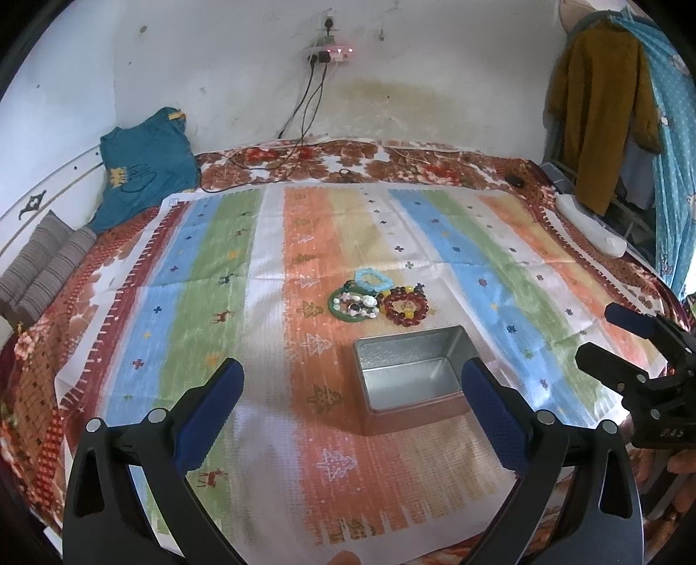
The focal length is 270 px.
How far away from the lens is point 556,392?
29.7 centimetres

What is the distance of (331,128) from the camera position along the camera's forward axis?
947 millimetres

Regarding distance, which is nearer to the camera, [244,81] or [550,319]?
[550,319]

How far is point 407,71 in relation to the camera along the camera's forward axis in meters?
0.796

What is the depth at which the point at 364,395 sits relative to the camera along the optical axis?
242 millimetres

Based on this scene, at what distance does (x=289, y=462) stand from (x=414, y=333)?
200 mm

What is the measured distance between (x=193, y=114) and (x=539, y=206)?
1.438 metres

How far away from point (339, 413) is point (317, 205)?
0.521 metres

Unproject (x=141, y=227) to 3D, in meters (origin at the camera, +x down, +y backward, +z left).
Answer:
(-0.167, -0.560, 0.591)

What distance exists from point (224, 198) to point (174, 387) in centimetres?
57.3

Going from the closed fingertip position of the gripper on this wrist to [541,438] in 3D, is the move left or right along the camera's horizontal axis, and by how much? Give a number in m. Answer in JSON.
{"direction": "right", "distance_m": 0.054}

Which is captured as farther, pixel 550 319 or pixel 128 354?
pixel 550 319

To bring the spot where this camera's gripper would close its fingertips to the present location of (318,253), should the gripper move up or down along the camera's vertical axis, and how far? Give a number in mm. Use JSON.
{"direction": "up", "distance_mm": 100}

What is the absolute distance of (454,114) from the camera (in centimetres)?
93.7

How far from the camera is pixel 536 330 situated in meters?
0.397

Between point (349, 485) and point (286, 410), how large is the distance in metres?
0.112

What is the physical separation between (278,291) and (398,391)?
24.5 centimetres

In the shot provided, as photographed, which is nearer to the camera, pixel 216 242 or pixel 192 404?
pixel 192 404

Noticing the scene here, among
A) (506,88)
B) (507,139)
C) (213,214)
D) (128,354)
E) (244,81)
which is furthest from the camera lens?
(507,139)

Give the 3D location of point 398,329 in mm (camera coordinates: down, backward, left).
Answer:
(64, -393, -68)

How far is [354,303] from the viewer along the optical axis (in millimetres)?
421

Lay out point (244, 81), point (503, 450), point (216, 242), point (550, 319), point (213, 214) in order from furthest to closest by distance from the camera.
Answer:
1. point (244, 81)
2. point (213, 214)
3. point (216, 242)
4. point (550, 319)
5. point (503, 450)

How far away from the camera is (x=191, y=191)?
70.5 centimetres

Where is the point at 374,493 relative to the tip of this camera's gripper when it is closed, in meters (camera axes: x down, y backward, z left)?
(0.172, -0.077, -0.022)

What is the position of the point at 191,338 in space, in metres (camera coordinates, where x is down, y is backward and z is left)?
(0.076, -0.334, 0.235)

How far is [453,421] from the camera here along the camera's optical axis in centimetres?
27.7

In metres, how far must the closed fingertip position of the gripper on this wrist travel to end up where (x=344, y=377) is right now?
0.207
